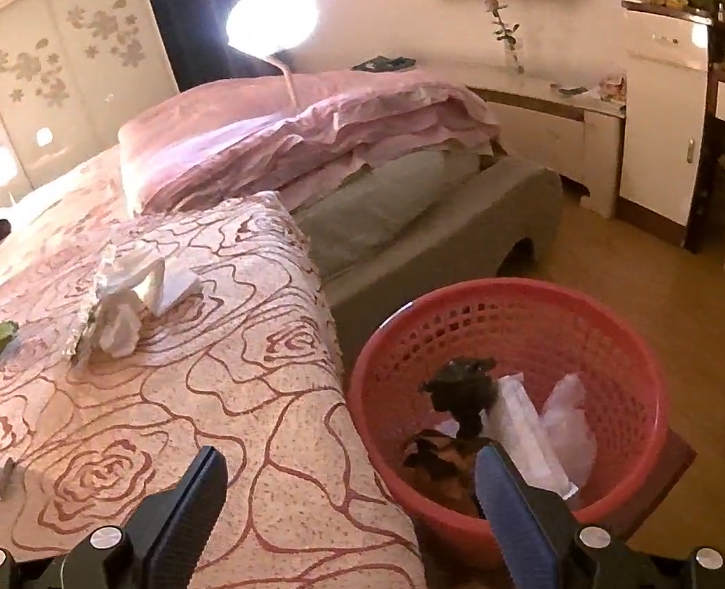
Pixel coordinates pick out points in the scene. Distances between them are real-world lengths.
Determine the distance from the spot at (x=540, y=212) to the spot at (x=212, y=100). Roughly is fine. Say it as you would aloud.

one hundred fifteen centimetres

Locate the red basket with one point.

(x=621, y=347)

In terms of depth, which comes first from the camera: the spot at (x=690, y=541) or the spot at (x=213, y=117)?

the spot at (x=690, y=541)

